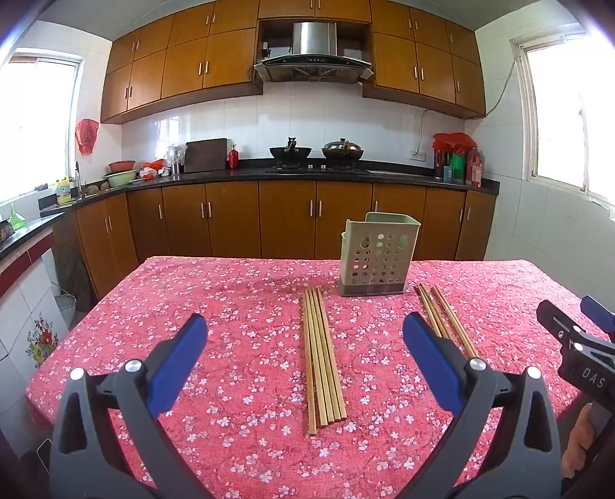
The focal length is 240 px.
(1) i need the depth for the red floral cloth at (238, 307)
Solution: 36.6 cm
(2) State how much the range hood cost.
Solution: I can't tell what the range hood cost from the photo.
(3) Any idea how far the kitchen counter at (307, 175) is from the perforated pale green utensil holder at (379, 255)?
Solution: 115.3 cm
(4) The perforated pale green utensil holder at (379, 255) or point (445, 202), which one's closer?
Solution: The perforated pale green utensil holder at (379, 255)
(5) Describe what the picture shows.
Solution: A kitchen with brown cabinets and a dark countertop is behind a table covered in a red floral cloth, on which sit a perforated basket and two groups of thin sticks, with gripper fingers in the foreground.
